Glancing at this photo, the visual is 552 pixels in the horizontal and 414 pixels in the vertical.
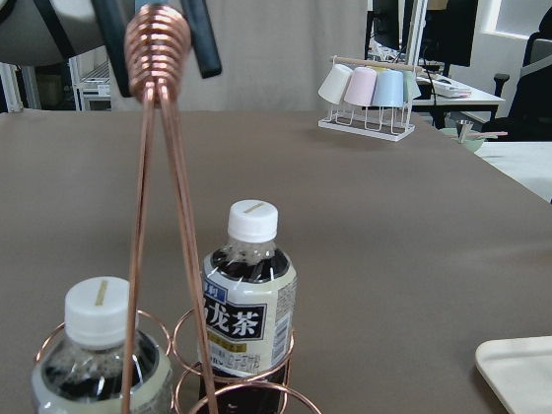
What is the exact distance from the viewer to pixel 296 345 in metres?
0.48

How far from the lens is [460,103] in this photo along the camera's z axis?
2.08m

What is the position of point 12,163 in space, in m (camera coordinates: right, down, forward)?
(-0.548, -0.091, 0.930)

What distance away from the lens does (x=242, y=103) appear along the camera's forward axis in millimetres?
1967

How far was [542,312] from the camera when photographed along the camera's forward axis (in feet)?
1.80

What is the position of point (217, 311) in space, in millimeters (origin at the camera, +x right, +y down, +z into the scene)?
(-37, 66, 284)

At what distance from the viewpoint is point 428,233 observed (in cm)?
72.2

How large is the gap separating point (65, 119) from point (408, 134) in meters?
0.93

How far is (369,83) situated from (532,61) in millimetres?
2357

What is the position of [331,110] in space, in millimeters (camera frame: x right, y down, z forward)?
(155, -268, 1278)

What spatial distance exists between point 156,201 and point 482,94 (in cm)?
191.8

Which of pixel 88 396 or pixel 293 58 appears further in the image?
pixel 293 58

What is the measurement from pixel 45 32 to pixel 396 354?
46.6 cm

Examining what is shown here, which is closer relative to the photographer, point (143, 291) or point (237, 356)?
point (237, 356)

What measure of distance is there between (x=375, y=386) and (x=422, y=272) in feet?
0.74

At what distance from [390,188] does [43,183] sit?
0.66 m

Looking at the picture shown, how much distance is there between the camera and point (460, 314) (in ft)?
1.77

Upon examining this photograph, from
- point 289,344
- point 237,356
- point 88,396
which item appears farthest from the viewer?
point 289,344

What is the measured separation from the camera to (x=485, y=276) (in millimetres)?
614

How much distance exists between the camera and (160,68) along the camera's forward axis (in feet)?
0.46

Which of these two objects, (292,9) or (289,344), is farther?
(292,9)

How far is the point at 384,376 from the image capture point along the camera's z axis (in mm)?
448

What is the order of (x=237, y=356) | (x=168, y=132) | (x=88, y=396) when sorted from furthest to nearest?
(x=237, y=356) → (x=88, y=396) → (x=168, y=132)
